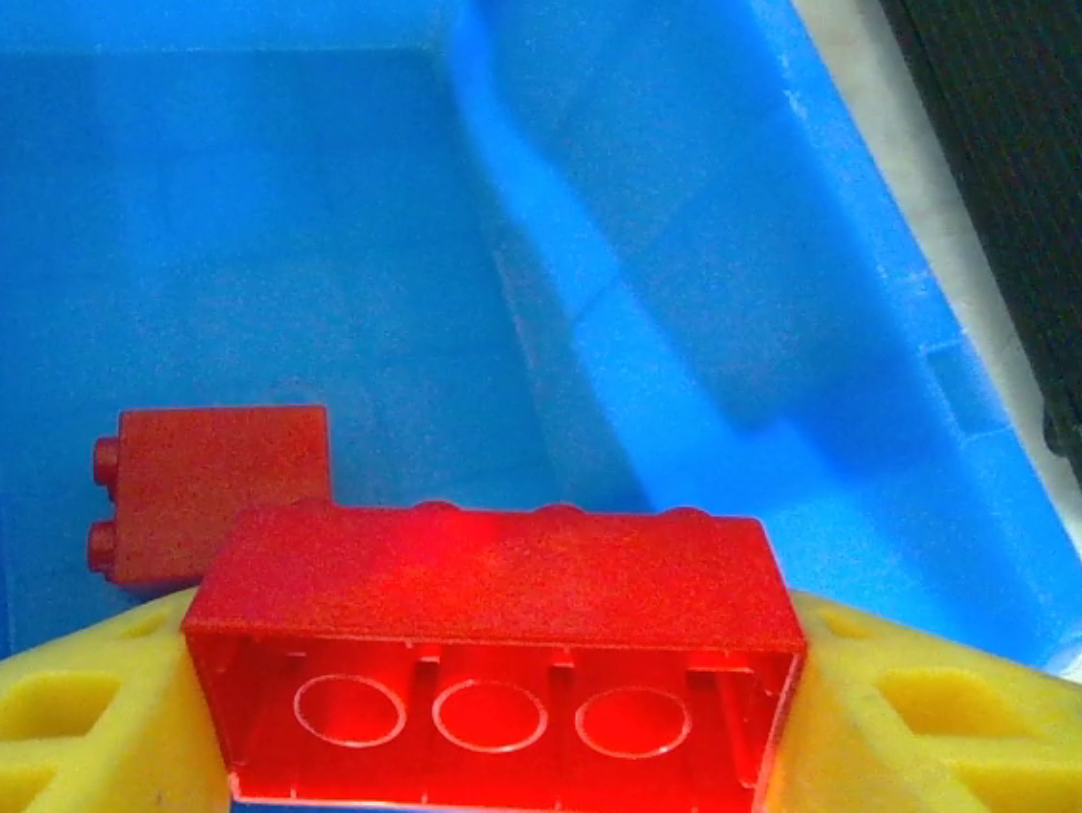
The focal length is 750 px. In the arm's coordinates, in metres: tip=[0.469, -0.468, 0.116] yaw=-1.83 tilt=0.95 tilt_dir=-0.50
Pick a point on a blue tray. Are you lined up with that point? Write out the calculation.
Blue tray: pixel (496, 176)
Where the gripper would land if lowered vertically: (494, 640)
Gap right in the image ≈ 0.021 m
Gap up in the image ≈ 0.126 m
Image right, in the arm's axes = (cos(yaw), sin(yaw)) = (cos(-1.83), sin(-1.83)) = (-0.256, -0.967)
Image up, in the arm's axes = (-sin(yaw), cos(yaw)) = (0.967, -0.256)
Move = gap right * image right + gap up * image up = 0.021 * (-0.256, -0.967) + 0.126 * (0.967, -0.256) = (0.116, -0.053) m
New position = tip + move = (0.469, -0.468) + (0.116, -0.053) = (0.585, -0.521) m
Distance to move = sqrt(0.116^2 + (-0.053)^2) = 0.128 m
Lined up (within 0.02 m)? 0.128 >= 0.02, so no
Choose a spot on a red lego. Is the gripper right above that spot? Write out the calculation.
Red lego: pixel (432, 655)
Where the gripper would land if lowered vertically: (494, 640)
Gap right in the image ≈ -0.013 m
Gap up in the image ≈ -0.003 m
Image right, in the arm's axes = (cos(yaw), sin(yaw)) = (cos(-1.83), sin(-1.83)) = (-0.256, -0.967)
Image up, in the arm's axes = (-sin(yaw), cos(yaw)) = (0.967, -0.256)
Move = gap right * image right + gap up * image up = -0.013 * (-0.256, -0.967) + (-0.003) * (0.967, -0.256) = (0.000, 0.013) m
New position = tip + move = (0.469, -0.468) + (0.000, 0.013) = (0.469, -0.455) m
Distance to move = sqrt(0.000^2 + 0.013^2) = 0.013 m
Lined up (within 0.02 m)? 0.013 < 0.02, so yes
